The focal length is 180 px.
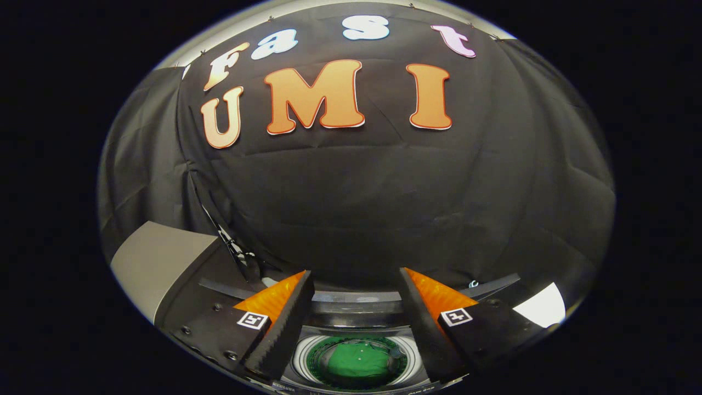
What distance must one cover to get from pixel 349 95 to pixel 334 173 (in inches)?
13.72

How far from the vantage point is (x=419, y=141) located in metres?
0.593

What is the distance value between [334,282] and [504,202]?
1.099 meters

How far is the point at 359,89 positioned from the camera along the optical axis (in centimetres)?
51.7

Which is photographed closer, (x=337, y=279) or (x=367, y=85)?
(x=367, y=85)

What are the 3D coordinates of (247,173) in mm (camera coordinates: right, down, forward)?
(-516, -171, 734)

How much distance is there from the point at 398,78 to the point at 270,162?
64.5 cm

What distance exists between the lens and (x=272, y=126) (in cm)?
60.6

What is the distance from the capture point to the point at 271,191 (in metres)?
0.766

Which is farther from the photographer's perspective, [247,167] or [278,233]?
[278,233]

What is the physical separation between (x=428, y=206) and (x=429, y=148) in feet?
0.883

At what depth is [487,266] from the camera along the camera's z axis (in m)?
0.787

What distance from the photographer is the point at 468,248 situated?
793 millimetres

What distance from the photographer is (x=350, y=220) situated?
78.8cm

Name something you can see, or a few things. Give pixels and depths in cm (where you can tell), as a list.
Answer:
- black cloth booth wall [384,192]: 70.3 cm
- green garment [356,361]
- raised lid [159,263]

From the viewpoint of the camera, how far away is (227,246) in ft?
3.314

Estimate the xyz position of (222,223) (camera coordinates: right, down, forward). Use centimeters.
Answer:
(-90.3, 14.5, 97.1)

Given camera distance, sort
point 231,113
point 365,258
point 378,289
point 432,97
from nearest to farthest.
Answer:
1. point 432,97
2. point 231,113
3. point 365,258
4. point 378,289
